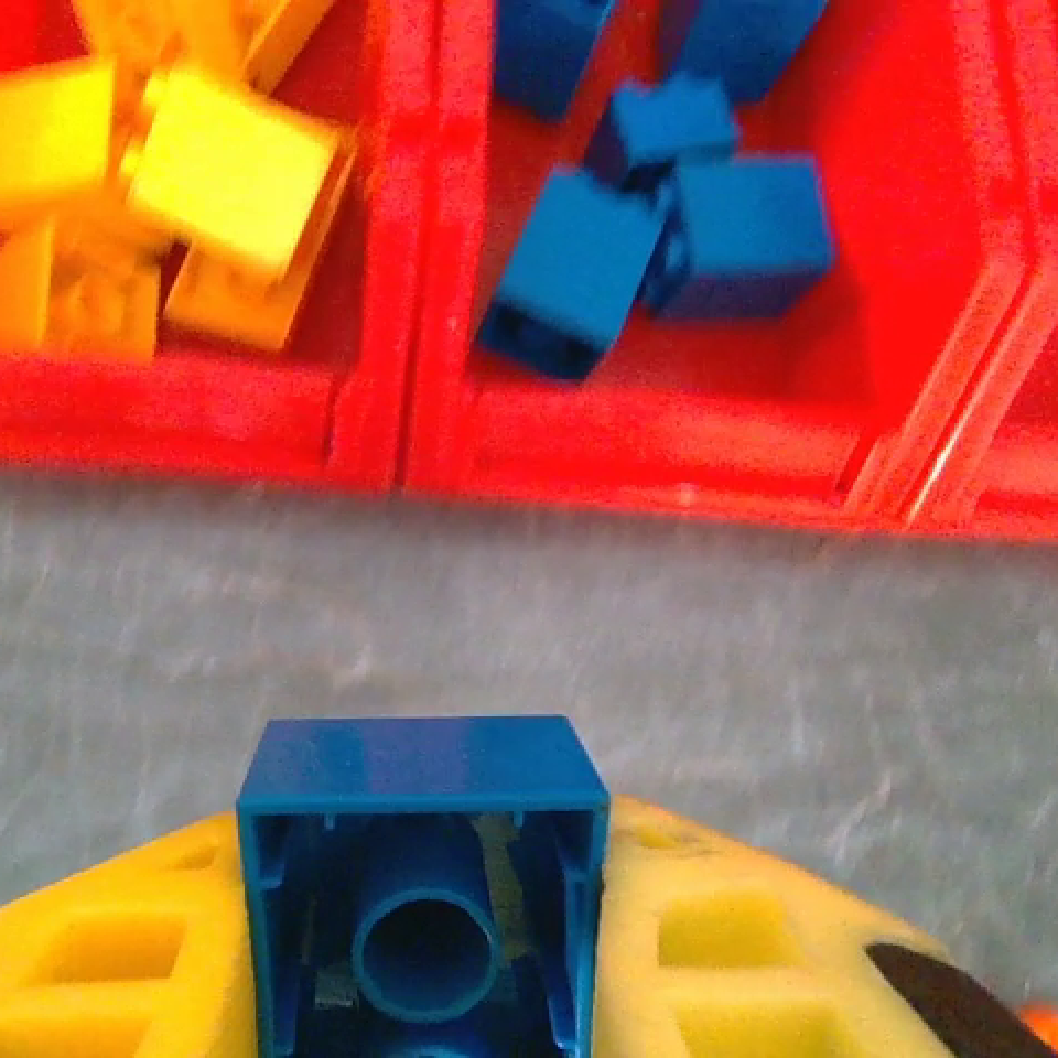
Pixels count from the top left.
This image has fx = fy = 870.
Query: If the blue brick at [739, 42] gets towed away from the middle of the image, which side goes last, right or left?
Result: Left.
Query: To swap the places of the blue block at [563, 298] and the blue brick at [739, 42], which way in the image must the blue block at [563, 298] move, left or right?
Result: Right.
